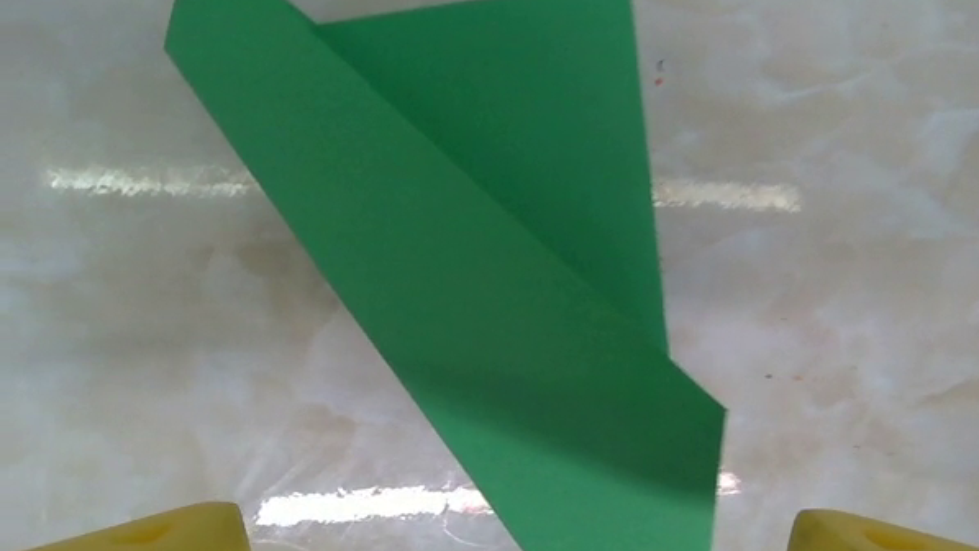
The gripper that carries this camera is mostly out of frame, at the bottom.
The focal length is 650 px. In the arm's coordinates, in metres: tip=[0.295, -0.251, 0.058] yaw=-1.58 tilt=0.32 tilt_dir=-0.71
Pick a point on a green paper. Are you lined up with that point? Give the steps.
Green paper: at (512, 133)
Spot straight below the gripper: (475, 419)
Gap right in the picture ≈ 0.005 m
Gap up in the picture ≈ 0.059 m
Picture right, in the arm's axes = (cos(yaw), sin(yaw)) = (cos(-1.58), sin(-1.58)) = (-0.009, -1.000)
Picture up, in the arm's axes = (-sin(yaw), cos(yaw)) = (1.000, -0.009)
Move = gap right * picture right + gap up * picture up = 0.005 * (-0.009, -1.000) + 0.059 * (1.000, -0.009) = (0.059, -0.006) m
Target = tip + move = (0.295, -0.251) + (0.059, -0.006) = (0.354, -0.257) m
Length of the move = sqrt(0.059^2 + (-0.006)^2) = 0.059 m
Lined up (within 0.02 m)? 0.059 >= 0.02, so no
